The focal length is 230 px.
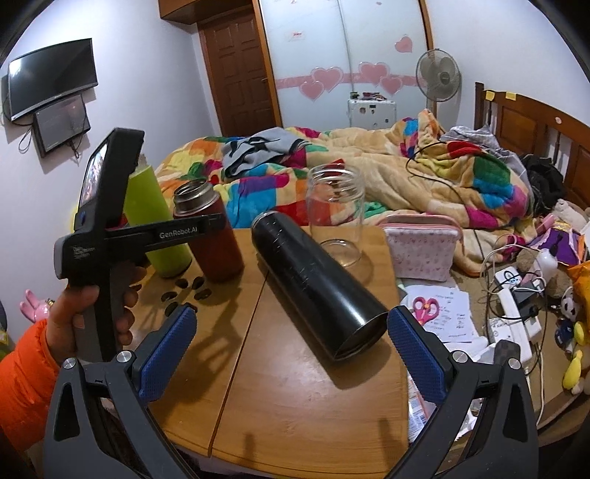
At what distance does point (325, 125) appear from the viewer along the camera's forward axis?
1.94 m

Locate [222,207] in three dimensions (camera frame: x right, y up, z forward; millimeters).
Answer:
(-79, 44, 259)

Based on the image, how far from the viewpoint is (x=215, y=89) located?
228.0cm

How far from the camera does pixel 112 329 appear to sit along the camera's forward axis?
0.442 feet

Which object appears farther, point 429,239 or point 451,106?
point 451,106

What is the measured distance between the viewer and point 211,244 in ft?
0.86

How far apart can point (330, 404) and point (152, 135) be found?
2.20 meters

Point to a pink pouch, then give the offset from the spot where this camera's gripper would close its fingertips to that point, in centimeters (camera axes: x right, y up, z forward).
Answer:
(424, 247), offset (27.6, 3.2, 28.1)

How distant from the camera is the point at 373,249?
1.005 feet

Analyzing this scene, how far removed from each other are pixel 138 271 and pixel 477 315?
0.59 m

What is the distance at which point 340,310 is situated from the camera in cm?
16.7

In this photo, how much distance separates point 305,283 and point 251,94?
9.274 feet

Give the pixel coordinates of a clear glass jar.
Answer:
(336,210)

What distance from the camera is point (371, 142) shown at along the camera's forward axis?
872mm

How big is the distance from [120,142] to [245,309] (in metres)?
0.21

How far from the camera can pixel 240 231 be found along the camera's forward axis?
1.285 ft

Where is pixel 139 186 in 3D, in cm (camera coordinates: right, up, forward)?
(-18.9, 7.4, 23.7)

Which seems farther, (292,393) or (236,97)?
(236,97)

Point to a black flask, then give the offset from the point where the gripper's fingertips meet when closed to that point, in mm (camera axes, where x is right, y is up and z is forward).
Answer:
(317, 284), offset (23, 3, 63)

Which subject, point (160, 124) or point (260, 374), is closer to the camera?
point (260, 374)
